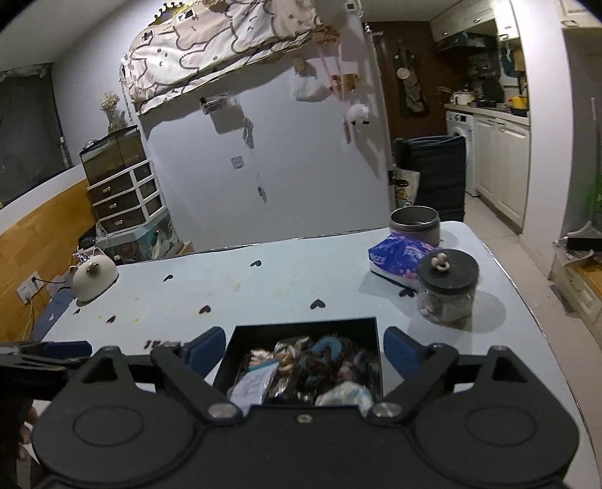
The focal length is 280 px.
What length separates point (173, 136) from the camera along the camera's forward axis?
3.833 ft

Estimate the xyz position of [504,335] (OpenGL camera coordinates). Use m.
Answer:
(0.298, -0.111, -0.335)

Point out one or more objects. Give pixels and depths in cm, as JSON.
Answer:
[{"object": "blue scrunchie", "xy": [331, 346], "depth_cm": 33.2}, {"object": "black lid", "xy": [448, 290], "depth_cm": 35.4}, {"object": "packet", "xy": [252, 388], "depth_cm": 31.0}, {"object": "metal tin", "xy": [414, 222], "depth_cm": 57.7}, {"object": "white cat-shaped ornament", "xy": [92, 278], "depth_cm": 67.0}, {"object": "purple tissue pack", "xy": [399, 256], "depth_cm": 47.8}]

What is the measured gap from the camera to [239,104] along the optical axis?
1.075 m

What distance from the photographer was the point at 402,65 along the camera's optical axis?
2461 millimetres

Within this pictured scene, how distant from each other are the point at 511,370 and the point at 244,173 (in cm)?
132.3

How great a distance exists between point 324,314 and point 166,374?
1.373 feet

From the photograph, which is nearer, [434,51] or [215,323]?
[215,323]

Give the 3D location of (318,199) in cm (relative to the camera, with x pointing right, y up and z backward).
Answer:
(5.2, 28.9, -129.1)

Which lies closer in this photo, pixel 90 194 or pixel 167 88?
pixel 167 88

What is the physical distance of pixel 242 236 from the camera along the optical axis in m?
1.427

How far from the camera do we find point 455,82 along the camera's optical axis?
2.426m

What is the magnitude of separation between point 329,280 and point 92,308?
691mm

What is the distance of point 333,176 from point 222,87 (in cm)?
65.6

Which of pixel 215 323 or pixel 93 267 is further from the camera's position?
pixel 93 267

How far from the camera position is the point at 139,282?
2.324 ft

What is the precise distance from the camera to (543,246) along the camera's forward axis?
4.346ft

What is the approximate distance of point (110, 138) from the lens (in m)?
0.993
